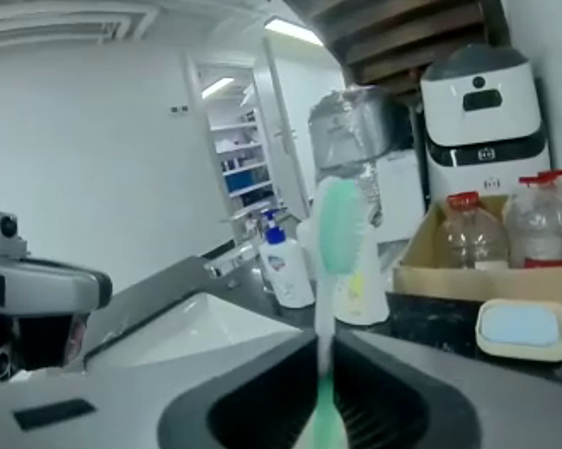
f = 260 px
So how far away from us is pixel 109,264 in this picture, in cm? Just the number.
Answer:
193.3
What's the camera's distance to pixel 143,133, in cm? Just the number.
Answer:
210.1
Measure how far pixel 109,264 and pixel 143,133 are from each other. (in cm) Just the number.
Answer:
112.0
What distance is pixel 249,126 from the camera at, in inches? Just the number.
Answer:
202.6
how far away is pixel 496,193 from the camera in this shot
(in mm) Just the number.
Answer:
843
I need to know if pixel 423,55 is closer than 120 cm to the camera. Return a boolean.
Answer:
False
